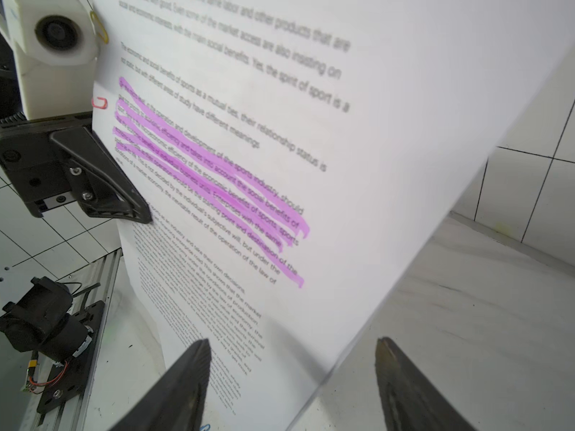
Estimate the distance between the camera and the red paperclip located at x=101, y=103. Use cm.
Close to 16.4 centimeters.

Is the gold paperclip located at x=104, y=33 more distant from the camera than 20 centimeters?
no

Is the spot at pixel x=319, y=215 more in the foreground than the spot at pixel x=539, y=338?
yes

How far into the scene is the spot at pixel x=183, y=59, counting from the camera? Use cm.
About 10.6 centimeters.

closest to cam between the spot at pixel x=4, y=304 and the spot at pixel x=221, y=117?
The nearer one is the spot at pixel x=221, y=117.

